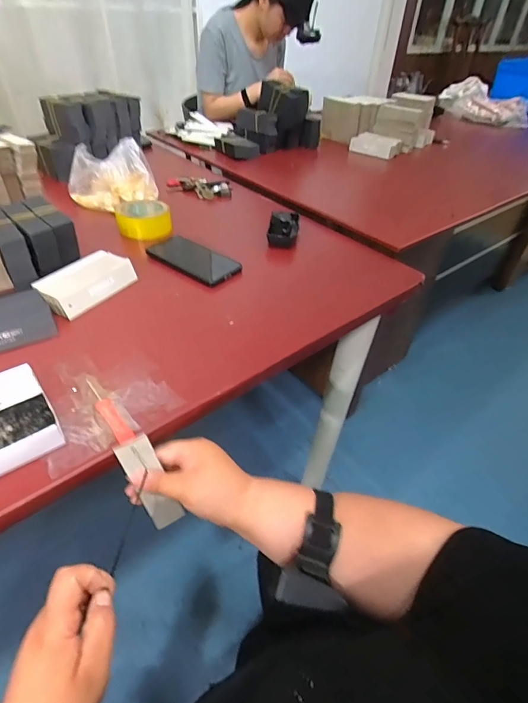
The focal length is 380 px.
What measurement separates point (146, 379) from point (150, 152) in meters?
0.954

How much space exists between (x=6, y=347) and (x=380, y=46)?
2600 millimetres

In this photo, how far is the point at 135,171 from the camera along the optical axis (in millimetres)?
771

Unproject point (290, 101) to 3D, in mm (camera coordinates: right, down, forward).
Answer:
(67, -633, 973)

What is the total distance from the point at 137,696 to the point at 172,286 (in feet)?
2.693

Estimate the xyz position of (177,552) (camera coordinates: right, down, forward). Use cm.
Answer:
(-22.0, 50.9, 97.3)

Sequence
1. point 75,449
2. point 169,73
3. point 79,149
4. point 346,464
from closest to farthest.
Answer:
1. point 75,449
2. point 79,149
3. point 346,464
4. point 169,73

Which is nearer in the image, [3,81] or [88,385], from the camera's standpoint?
[88,385]

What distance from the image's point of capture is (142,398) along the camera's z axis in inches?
16.69

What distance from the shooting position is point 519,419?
3.688 feet

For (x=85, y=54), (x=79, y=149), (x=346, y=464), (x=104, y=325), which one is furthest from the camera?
(x=85, y=54)

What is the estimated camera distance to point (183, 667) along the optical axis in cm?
82.1

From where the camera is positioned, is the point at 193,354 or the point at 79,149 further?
the point at 79,149

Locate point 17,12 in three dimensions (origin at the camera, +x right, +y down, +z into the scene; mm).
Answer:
(-885, -1219, 1381)

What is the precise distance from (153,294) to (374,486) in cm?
100.9

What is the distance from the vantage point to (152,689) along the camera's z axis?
785mm

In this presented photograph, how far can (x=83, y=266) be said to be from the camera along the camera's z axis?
0.572 m

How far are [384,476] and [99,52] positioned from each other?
198.3 centimetres

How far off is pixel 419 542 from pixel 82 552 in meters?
0.852

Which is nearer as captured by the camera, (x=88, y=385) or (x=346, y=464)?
(x=88, y=385)

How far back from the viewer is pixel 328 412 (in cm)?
84.5

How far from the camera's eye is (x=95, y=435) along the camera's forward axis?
15.27 inches

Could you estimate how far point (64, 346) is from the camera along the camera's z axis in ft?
1.597
